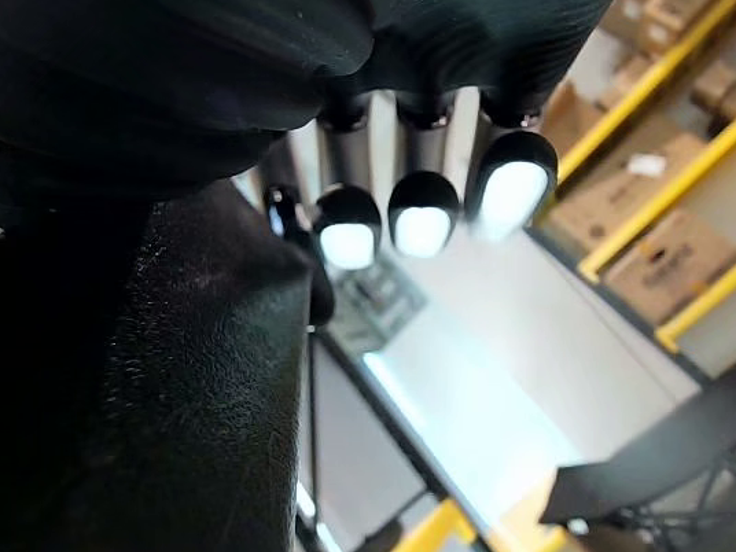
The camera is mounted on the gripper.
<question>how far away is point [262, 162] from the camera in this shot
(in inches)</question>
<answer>Roughly 4.2 in from the viewpoint.</answer>
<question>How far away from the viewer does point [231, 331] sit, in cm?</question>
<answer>Point [231, 331] sits about 7.8 cm away.</answer>
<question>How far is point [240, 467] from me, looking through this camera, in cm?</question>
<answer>It's 6.6 cm away.</answer>
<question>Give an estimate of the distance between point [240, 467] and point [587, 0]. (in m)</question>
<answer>approx 0.103 m</answer>
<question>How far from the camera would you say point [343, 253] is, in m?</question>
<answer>Roughly 0.119 m.</answer>
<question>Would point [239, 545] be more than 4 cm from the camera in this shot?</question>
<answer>Yes</answer>
